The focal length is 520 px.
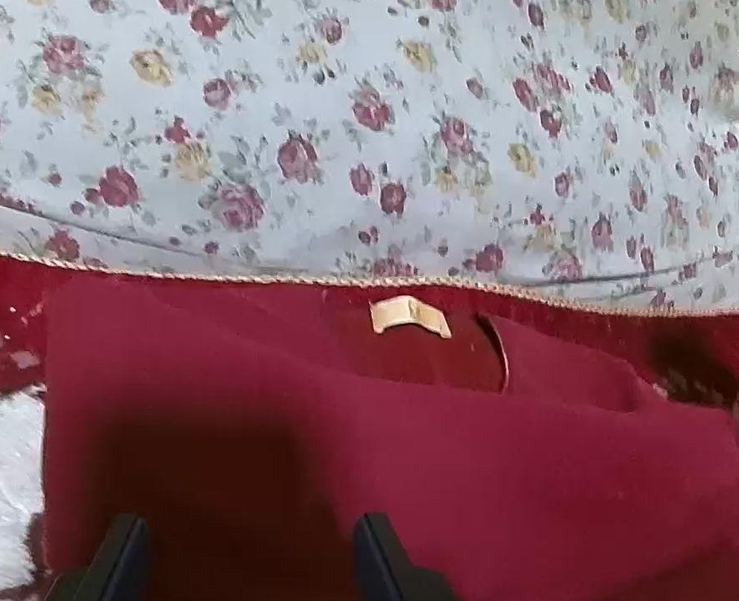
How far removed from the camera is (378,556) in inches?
3.69

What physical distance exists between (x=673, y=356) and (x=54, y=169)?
51.2 cm

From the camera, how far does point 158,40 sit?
271 millimetres

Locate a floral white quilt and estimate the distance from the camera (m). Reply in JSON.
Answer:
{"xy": [253, 39], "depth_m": 0.289}

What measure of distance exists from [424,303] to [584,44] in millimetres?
292

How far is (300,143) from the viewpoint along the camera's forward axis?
31.1 centimetres

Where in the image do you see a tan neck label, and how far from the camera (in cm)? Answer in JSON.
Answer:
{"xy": [408, 316], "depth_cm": 29.9}

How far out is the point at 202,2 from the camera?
275 mm

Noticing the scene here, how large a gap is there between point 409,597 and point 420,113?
1.016ft

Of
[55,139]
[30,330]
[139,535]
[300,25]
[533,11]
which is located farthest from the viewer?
[533,11]

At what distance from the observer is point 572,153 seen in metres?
0.386

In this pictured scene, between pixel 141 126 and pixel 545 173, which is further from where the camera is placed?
pixel 545 173

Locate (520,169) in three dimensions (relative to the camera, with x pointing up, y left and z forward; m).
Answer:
(0.099, -0.115, 0.368)

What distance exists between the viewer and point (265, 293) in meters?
0.294

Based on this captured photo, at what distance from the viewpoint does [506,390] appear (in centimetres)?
27.1

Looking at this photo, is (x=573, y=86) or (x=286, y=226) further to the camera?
(x=573, y=86)

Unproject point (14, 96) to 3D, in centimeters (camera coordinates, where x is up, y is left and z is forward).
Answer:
(13.6, 20.2, 24.2)

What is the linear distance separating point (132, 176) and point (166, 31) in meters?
0.097

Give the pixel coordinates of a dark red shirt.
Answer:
[337,467]

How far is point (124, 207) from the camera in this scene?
0.284 m
